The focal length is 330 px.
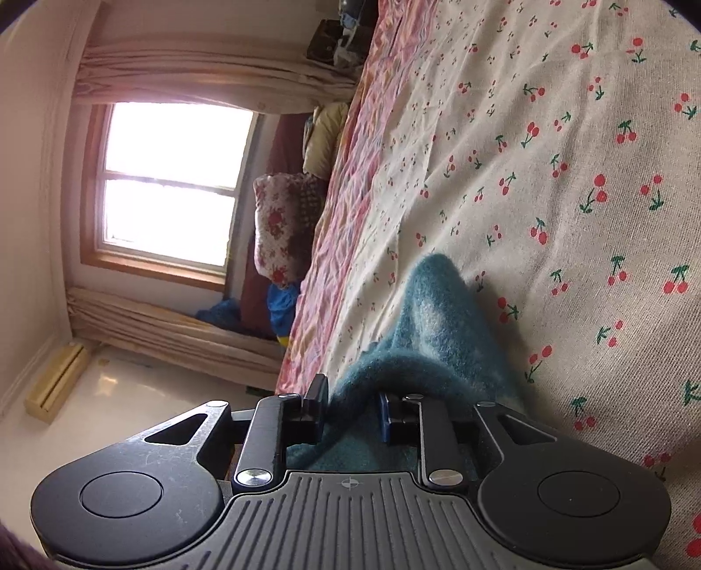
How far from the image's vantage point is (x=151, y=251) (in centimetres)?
231.9

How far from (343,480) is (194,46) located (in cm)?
242.4

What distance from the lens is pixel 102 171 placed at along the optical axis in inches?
75.54

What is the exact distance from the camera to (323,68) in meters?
1.560

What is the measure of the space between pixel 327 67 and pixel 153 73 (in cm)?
117.4

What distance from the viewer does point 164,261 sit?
2.374 meters

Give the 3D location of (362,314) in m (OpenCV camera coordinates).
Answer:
(0.014, 0.014, 0.415)

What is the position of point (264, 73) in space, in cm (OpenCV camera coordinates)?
(-52.0, -137.7, 156.0)

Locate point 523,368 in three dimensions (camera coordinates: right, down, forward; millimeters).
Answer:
(78, 30, 131)

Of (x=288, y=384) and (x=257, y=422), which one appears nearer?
(x=257, y=422)

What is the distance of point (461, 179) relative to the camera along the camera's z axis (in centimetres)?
22.8

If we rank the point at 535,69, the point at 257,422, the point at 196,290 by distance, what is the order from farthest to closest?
the point at 196,290 > the point at 535,69 > the point at 257,422

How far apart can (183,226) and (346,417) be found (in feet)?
8.629

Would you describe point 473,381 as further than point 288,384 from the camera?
No

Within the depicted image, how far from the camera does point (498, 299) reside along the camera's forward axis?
0.166 meters

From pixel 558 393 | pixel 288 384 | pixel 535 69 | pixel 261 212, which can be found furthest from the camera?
pixel 261 212

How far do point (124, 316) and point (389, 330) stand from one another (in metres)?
2.664

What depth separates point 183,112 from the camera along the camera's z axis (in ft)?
6.087

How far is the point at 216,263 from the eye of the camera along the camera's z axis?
2.469 meters

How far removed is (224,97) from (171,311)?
165.2cm

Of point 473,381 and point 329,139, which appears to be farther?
point 329,139

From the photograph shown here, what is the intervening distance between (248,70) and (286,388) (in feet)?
5.909

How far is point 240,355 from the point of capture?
2.316m
